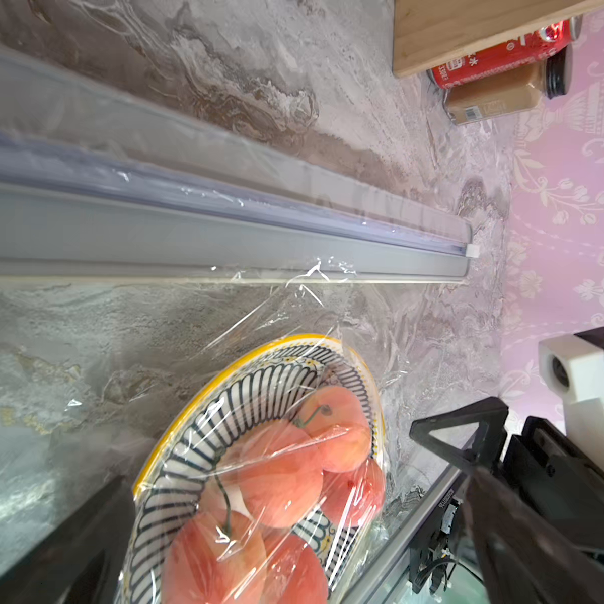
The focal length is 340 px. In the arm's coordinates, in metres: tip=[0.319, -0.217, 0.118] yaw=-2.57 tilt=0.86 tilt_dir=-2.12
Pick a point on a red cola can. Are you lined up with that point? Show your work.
Red cola can: at (534, 47)
Going straight down, the gripper lands at: (147, 385)
Offset right in the picture ≈ 0.287 m
Offset up in the picture ≈ 0.216 m
Picture right, in the arm's axes = (cos(yaw), sin(yaw)) = (cos(-2.57), sin(-2.57)) = (-0.841, -0.541)
Picture up, in the arm's axes = (-sin(yaw), cos(yaw)) = (0.541, -0.841)
Move = offset right × picture right + offset up × picture up = 0.287 × (-0.841, -0.541) + 0.216 × (0.541, -0.841) = (-0.125, -0.337) m
Goal = tip + move = (0.319, -0.217) + (-0.125, -0.337) = (0.194, -0.554) m
Length of the move = √((-0.125)² + (-0.337)²) = 0.359 m
Lined up (within 0.02 m)? 0.359 ≥ 0.02, so no
